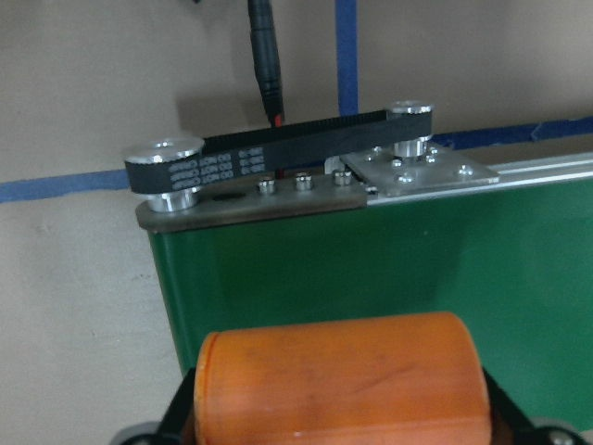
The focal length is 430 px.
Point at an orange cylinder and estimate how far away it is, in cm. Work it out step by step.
Location: (382, 380)
Edge pixels: (196, 378), (483, 378)
Span in pixels = 483 - 196 = 287 px
Actual span ~ 8.3 cm
Distance = focal length * actual span / span in pixels = 430 * 8.3 / 287 = 12.4 cm
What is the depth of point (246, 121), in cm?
20.8
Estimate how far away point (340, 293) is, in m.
0.17
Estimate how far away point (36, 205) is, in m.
0.21
